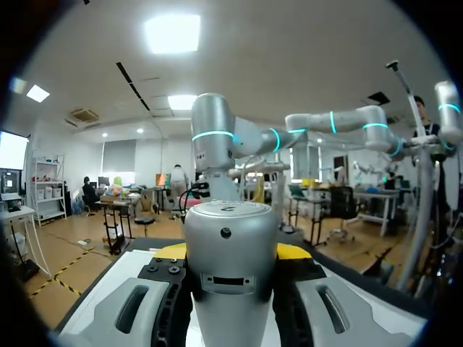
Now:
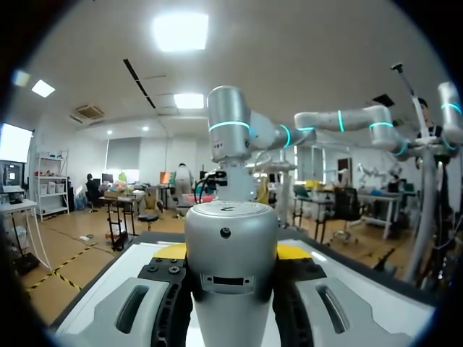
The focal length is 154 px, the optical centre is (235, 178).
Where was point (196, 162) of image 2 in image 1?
[191, 163]
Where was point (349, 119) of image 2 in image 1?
[341, 121]
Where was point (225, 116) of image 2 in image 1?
[208, 126]
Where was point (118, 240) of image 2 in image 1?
[115, 244]
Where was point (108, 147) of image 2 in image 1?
[104, 150]
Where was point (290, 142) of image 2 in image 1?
[280, 145]
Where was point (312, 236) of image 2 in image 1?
[308, 235]
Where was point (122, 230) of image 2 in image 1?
[119, 234]
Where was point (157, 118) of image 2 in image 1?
[151, 119]
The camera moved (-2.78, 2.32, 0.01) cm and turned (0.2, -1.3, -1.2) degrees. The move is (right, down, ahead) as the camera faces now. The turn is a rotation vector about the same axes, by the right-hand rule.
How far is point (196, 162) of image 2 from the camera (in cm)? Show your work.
In image 1: (191, 163)
Lens distortion: small
Without the rotation = (191, 163) rotated by (-0.2, 1.3, 1.2) degrees = (195, 163)
Shift in x = 195 - 196 = -1 px, too small to triangulate
Depth: about 449.6 cm
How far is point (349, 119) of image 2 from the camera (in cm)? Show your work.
In image 1: (341, 121)
Lens distortion: too large to triangulate
Depth: about 48.3 cm
